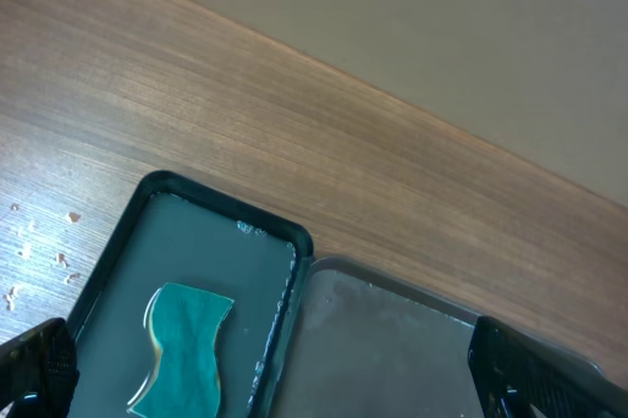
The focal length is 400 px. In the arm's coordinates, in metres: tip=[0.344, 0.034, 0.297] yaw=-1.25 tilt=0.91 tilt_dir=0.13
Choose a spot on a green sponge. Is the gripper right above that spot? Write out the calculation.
Green sponge: at (189, 309)
Spot straight below the gripper: (190, 366)
Gap right in the picture: about -0.005 m
Gap up in the picture: about 0.048 m
Picture right, in the arm's axes = (cos(yaw), sin(yaw)) = (cos(-1.25), sin(-1.25)) = (0.315, -0.949)
Picture up, in the arm's axes = (-sin(yaw), cos(yaw)) = (0.949, 0.315)
Move = gap right * picture right + gap up * picture up = -0.005 * (0.315, -0.949) + 0.048 * (0.949, 0.315) = (0.044, 0.020) m
Goal = tip + move = (0.344, 0.034) + (0.044, 0.020) = (0.388, 0.054) m
Length of the move = sqrt(0.044^2 + 0.020^2) = 0.048 m
Lined up (within 0.02 m)? 0.048 >= 0.02, so no
